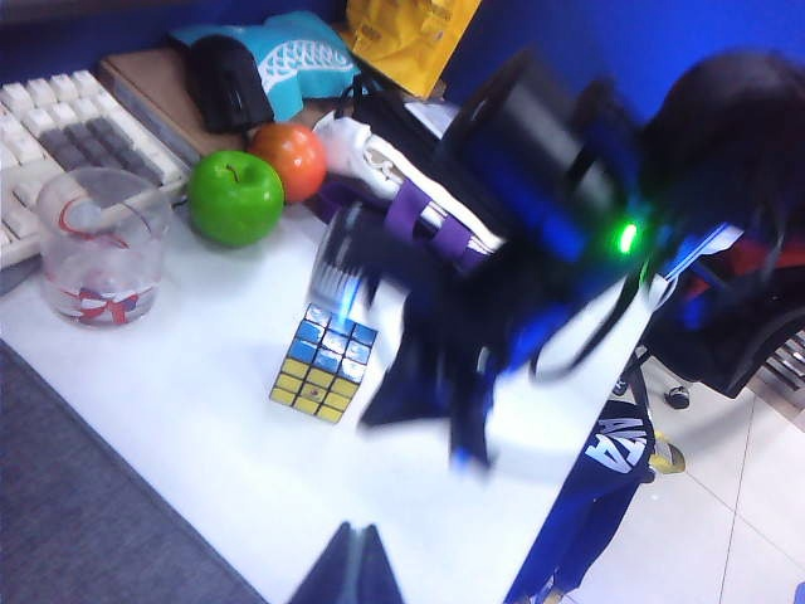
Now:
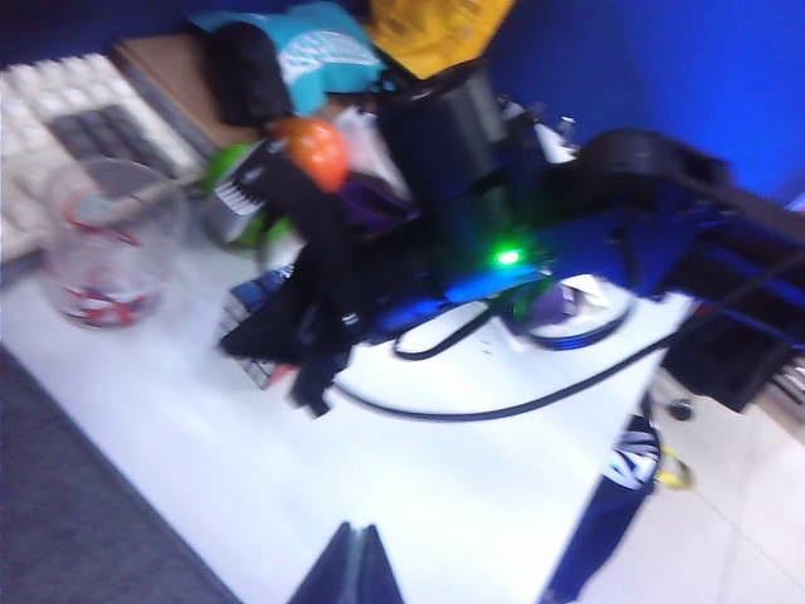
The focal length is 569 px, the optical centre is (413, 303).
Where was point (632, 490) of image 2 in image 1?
[623, 472]
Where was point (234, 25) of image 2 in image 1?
[213, 38]
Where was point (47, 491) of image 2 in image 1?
[53, 475]
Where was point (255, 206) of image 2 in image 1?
moved
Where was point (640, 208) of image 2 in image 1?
moved
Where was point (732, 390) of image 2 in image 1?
[723, 376]
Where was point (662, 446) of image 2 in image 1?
[652, 430]
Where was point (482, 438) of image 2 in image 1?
hidden
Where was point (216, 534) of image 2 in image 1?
[214, 511]
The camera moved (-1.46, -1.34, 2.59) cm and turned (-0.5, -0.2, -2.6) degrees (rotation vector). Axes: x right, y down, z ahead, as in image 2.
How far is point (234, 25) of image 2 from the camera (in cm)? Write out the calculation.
Same point in image 1: (213, 38)
Lens distortion: small
Corrected for the turn = (213, 38) rotated by (0.5, 0.2, 2.6) degrees = (227, 23)
Shift in x = 227 - 234 = -7 px, too small to triangulate
Depth by eye ≈ 53.4 cm
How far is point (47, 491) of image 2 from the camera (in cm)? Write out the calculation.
Same point in image 1: (53, 475)
Lens distortion: small
Corrected for the turn = (53, 475) rotated by (0.5, 0.2, 2.6) degrees = (49, 453)
Shift in y = 453 - 491 = -38 px
Pixels from centre = 453 - 303 = 150 px
Depth = (focal length × move down - pixels from centre × move ahead) / shift = (569 × (-1.34) - 150 × 2.59) / (-38) = (-762.46 - 388.5) / (-38) = -1150.96 / (-38) = 30.3 cm
